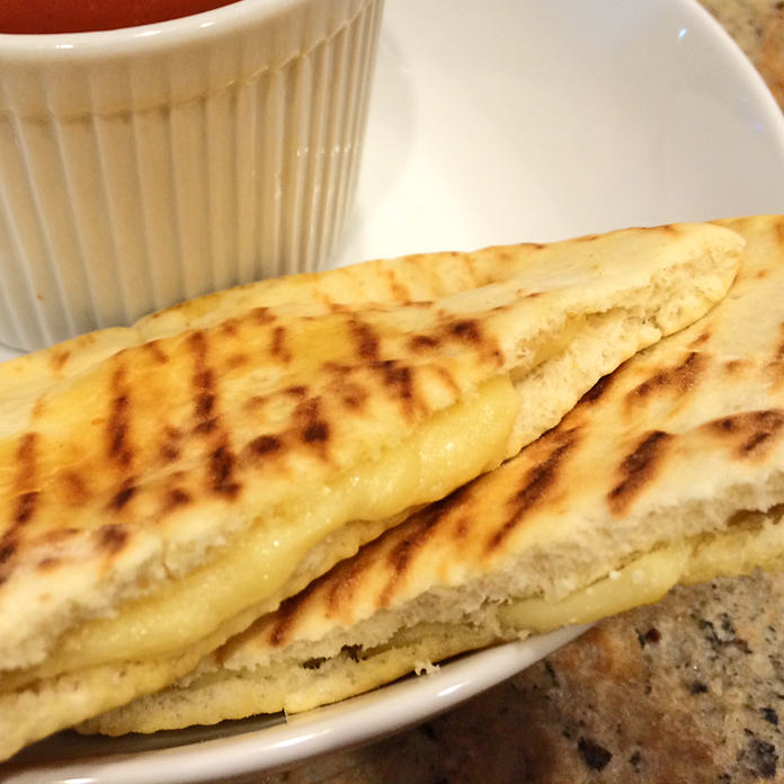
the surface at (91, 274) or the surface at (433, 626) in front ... surface at (433, 626)
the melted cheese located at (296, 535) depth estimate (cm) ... 14.2
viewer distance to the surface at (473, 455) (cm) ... 15.0
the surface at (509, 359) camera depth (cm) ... 15.1
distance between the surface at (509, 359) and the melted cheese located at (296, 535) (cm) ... 3.3
